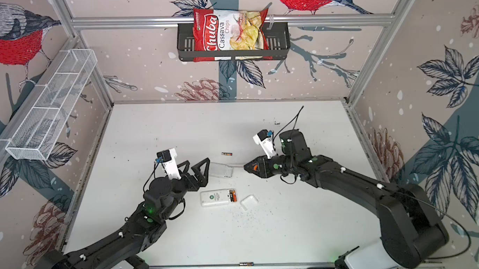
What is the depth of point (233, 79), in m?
1.197
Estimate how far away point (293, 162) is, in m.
0.701
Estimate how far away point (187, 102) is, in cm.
126.9
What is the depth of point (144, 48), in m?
1.067
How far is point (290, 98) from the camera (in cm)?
128.8
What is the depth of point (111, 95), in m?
1.249
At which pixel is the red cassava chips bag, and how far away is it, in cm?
(214, 30), 88.4 cm
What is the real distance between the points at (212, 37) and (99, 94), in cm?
65.0
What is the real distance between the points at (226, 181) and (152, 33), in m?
0.655
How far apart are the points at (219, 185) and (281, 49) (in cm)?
56.0
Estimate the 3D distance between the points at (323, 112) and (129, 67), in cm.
91.4
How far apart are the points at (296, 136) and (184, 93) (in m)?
0.695
